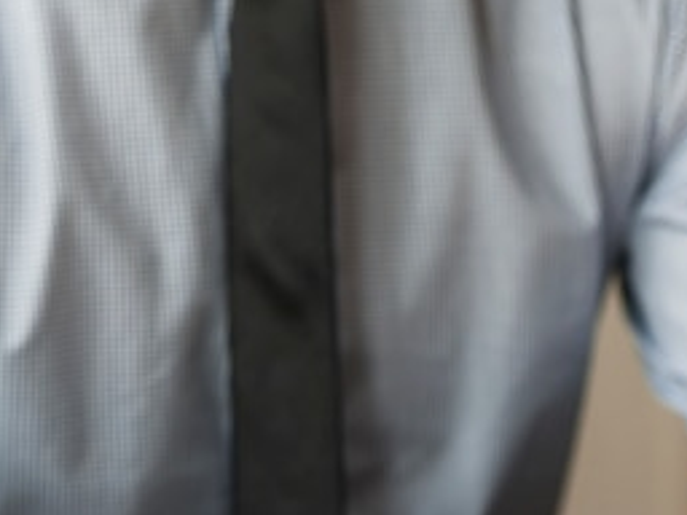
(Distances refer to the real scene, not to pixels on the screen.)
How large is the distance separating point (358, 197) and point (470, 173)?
0.08m

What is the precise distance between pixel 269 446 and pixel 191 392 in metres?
0.08

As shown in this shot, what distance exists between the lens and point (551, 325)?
5.12 ft

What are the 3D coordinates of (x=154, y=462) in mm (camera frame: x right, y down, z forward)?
(-121, 132, 1471)

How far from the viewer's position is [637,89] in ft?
5.07

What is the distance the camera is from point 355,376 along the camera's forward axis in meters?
1.52

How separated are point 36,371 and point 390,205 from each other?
260 millimetres

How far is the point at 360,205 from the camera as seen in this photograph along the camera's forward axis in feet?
4.95

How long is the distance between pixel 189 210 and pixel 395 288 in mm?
154

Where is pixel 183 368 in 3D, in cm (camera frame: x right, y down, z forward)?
(-10, 7, 147)

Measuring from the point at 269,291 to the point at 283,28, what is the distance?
17 cm

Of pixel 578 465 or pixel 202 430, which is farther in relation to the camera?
pixel 578 465

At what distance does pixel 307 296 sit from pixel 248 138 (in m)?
0.11

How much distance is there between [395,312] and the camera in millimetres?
1520

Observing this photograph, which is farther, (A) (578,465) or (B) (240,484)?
(A) (578,465)

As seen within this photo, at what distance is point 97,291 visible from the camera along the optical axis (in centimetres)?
144

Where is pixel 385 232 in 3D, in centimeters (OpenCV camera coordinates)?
(3, -2, 151)

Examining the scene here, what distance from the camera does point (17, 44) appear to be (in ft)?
4.71

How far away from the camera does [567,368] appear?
158 centimetres

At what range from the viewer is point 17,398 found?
4.70 ft

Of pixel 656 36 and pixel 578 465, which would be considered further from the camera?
pixel 578 465
